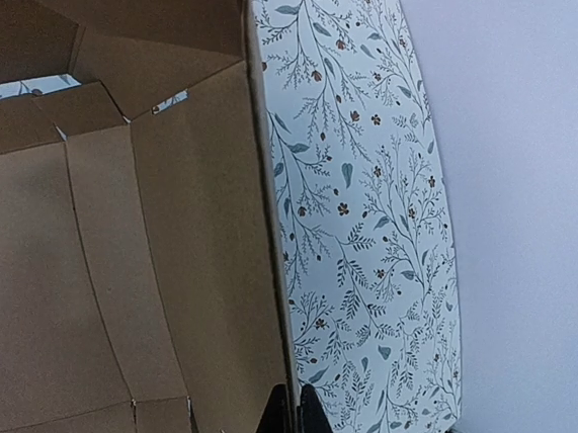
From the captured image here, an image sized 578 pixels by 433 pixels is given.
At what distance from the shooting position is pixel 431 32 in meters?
0.488

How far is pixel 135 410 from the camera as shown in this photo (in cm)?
27.4

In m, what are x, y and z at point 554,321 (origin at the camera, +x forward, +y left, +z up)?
(0.402, -0.405, -0.159)

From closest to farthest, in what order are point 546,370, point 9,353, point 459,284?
point 9,353 < point 546,370 < point 459,284

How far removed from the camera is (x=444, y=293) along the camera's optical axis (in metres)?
0.533

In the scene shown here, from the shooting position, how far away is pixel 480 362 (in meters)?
0.531

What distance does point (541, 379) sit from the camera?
0.423 metres

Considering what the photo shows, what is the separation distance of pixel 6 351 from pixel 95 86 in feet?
0.793

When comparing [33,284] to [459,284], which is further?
[459,284]

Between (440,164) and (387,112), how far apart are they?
0.146 m

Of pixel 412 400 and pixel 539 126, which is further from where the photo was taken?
pixel 412 400

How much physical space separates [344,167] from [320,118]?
2.68 inches

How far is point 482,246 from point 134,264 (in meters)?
0.504

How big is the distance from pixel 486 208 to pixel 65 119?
557 mm

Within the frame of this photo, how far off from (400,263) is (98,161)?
40.3 cm

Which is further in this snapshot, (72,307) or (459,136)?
(459,136)

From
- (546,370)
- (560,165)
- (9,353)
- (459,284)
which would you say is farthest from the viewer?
(459,284)

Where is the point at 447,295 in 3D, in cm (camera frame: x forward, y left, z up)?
(53.9, -27.2, -13.6)

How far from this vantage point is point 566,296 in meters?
0.383

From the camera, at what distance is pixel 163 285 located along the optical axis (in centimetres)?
26.1

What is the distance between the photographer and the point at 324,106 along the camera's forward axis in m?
0.415

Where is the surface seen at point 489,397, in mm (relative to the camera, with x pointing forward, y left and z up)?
(517, -381, -342)

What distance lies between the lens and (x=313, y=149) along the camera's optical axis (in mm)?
404
